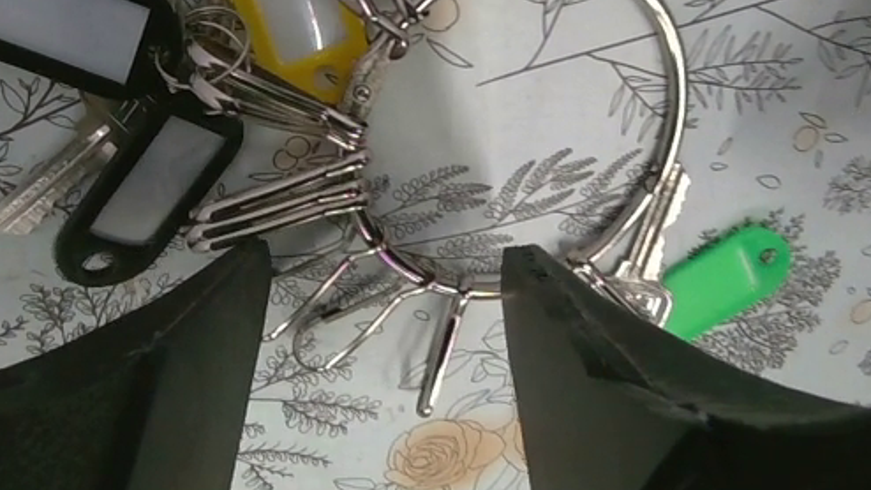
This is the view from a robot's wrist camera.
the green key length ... 4 centimeters
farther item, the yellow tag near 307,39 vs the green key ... the green key
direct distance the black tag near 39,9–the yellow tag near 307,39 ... 5 centimeters
